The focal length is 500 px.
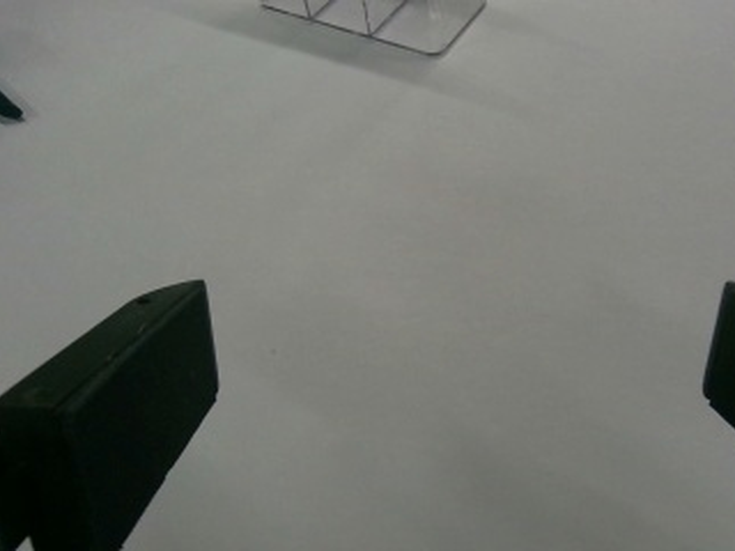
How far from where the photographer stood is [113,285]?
0.21 metres

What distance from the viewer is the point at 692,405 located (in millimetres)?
150

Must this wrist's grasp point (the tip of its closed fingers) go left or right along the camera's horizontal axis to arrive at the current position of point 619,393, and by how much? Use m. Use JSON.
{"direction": "right", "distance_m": 0.063}

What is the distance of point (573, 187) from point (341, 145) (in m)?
0.10

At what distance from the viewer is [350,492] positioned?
0.510 ft

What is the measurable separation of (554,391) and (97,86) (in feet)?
0.93

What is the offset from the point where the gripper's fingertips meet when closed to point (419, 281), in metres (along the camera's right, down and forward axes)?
(0.002, -0.004, 0.079)

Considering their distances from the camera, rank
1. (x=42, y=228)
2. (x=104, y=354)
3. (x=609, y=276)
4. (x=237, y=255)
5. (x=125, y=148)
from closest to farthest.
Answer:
(x=104, y=354) < (x=609, y=276) < (x=237, y=255) < (x=42, y=228) < (x=125, y=148)

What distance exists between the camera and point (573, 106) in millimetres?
224

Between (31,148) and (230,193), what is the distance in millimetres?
120

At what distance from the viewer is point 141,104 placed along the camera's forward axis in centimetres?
27.3

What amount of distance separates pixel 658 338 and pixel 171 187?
8.39 inches

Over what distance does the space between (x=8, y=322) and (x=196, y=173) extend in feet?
0.32

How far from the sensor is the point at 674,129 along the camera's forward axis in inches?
8.18

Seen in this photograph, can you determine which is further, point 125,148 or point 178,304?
point 125,148

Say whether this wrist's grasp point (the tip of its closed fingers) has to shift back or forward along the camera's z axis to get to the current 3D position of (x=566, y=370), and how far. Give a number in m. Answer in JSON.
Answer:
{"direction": "forward", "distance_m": 0.052}

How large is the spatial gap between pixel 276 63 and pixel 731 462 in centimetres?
26.9

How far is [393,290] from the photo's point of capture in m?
0.19

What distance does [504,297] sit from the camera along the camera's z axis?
0.18 meters

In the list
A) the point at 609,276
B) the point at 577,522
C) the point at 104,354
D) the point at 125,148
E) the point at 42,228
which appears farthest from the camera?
the point at 125,148

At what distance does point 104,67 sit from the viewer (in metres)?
0.30

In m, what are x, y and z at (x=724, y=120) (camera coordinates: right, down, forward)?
(0.158, -0.069, 0.206)

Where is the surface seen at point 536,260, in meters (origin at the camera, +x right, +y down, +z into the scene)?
(0.065, -0.006, 0.186)

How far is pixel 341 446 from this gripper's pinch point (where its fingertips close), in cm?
7.7

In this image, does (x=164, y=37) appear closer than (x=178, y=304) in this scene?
No

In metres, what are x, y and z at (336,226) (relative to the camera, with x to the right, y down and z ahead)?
(-0.012, -0.021, 0.210)

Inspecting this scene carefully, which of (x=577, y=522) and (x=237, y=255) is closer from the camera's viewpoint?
(x=577, y=522)
